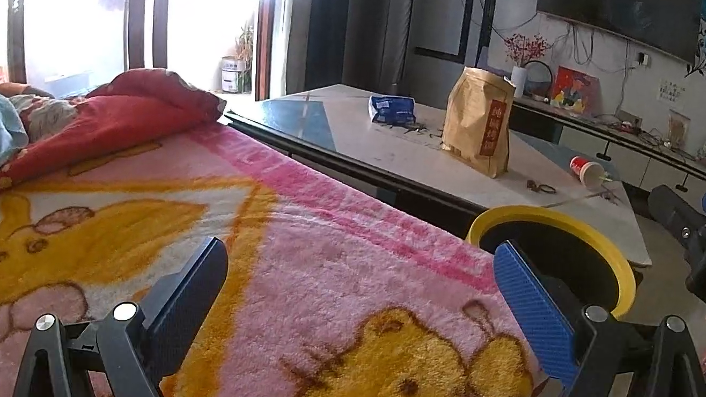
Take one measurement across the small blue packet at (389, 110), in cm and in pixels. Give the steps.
Actual span ≈ 15.8 cm
Endpoints: (368, 110), (413, 110)
Span in the image = 413 - 368 = 45 px
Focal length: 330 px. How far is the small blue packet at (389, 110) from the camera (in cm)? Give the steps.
Distance = focal length × actual span / span in the image = 330 × 15.8 / 45 = 115.9 cm
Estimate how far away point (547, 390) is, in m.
0.17
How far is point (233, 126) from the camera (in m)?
1.05
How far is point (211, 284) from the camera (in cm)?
9.0
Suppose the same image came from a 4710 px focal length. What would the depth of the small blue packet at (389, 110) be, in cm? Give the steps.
Distance = focal length × actual span / span in the image = 4710 × 15.8 / 45 = 1653.7 cm
